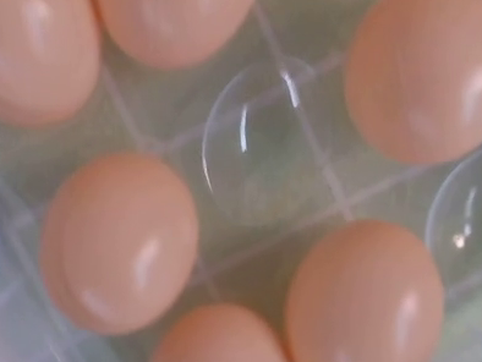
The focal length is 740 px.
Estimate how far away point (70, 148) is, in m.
0.21
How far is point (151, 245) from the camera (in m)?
0.18
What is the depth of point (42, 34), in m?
0.17
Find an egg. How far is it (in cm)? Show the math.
Location: (365, 310)
Edge pixels: (284, 313), (443, 313)
Span in pixels = 443 - 284 = 159 px
True span ≈ 4.0 cm
Depth = focal length * true span / span in pixels = 740 * 4.0 / 159 = 18.6 cm
